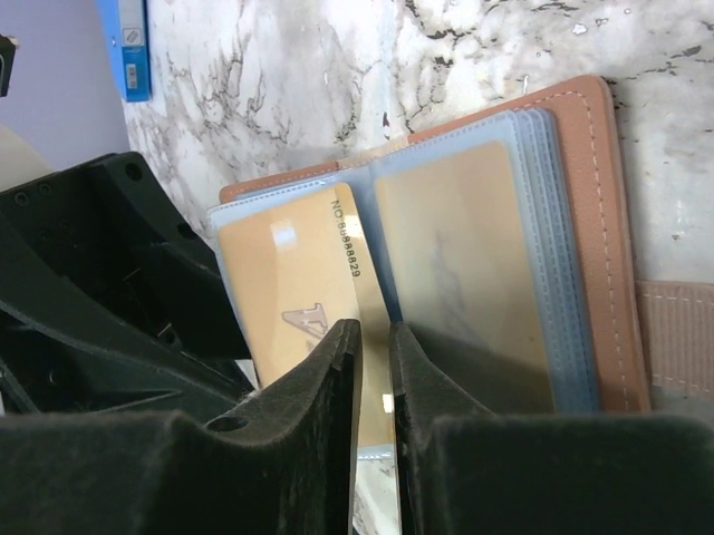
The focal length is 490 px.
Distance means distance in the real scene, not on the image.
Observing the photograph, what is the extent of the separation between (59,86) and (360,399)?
0.59 meters

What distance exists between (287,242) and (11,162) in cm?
12.4

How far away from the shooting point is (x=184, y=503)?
3.6cm

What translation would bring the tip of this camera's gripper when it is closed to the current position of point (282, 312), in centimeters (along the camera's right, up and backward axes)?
(-3.0, 0.5, -1.6)

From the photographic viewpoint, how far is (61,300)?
16.7 centimetres

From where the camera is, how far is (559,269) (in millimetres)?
100

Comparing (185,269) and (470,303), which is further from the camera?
(185,269)

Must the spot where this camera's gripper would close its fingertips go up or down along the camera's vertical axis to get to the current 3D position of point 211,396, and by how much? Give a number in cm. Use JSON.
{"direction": "down", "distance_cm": 2.4}

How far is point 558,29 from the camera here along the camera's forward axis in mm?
95

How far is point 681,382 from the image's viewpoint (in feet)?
0.29

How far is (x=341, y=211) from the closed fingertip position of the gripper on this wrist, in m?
0.04

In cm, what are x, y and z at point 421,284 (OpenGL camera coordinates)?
(1.8, -0.5, -13.6)

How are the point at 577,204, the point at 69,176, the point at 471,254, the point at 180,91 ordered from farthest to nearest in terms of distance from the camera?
the point at 180,91
the point at 69,176
the point at 471,254
the point at 577,204

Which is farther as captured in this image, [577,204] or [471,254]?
[471,254]

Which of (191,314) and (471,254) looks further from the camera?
(191,314)

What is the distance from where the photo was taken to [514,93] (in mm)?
108

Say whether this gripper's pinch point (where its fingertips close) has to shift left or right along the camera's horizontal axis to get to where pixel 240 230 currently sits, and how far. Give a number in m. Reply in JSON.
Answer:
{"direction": "left", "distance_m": 0.045}

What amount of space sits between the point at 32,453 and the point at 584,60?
0.339ft

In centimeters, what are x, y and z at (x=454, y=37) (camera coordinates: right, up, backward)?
(2.5, 5.8, -12.0)

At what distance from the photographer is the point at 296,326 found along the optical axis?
0.16 metres

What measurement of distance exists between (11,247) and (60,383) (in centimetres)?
5.1

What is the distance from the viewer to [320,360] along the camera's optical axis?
0.353ft

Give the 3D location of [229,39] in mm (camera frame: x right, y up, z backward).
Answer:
(-64, 114, -247)

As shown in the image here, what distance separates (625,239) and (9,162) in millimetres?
220

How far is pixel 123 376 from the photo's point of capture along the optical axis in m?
0.18

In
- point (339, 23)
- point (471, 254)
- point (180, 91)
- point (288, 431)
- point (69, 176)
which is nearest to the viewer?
point (288, 431)

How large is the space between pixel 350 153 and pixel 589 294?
0.10 m
